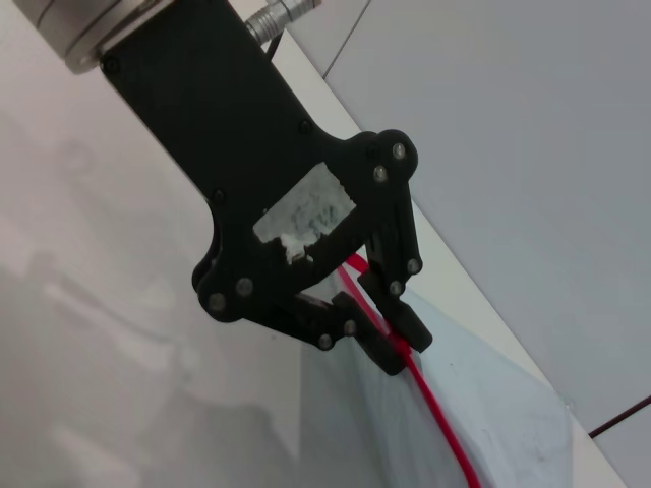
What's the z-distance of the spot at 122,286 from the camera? around 31.7 cm
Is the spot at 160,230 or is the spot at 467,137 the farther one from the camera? the spot at 467,137
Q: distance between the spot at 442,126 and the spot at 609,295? around 17.9 cm
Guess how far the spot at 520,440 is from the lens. around 39.3 cm
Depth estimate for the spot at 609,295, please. around 40.7 cm
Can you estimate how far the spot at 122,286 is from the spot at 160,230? around 4.9 cm
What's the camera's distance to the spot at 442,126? around 49.1 cm
